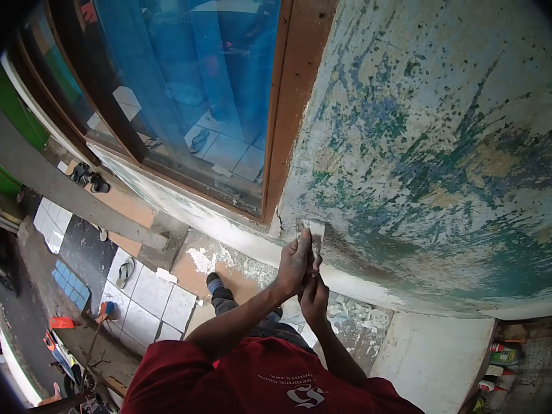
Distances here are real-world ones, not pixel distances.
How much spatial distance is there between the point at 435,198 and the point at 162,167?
2.315 ft

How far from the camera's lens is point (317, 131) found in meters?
0.182

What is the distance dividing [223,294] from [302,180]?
1.134m

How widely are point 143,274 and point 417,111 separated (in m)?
1.744

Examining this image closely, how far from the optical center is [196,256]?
1403 millimetres

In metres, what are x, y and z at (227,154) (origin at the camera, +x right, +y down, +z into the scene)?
(-0.406, -0.442, 1.717)

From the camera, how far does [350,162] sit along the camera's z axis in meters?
0.199

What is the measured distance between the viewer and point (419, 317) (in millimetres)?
979

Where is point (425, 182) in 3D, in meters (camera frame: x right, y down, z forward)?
(0.145, -0.026, 0.167)

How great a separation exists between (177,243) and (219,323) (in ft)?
3.903

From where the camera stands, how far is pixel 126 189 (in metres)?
1.485

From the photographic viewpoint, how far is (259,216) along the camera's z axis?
1.909 ft

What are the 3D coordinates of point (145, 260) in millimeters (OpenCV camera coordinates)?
(-1000, 399, 1356)

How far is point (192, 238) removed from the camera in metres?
1.426

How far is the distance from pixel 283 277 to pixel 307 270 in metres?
0.048

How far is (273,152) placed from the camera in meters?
0.273

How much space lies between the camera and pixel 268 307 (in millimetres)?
359

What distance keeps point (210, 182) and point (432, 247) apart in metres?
0.569
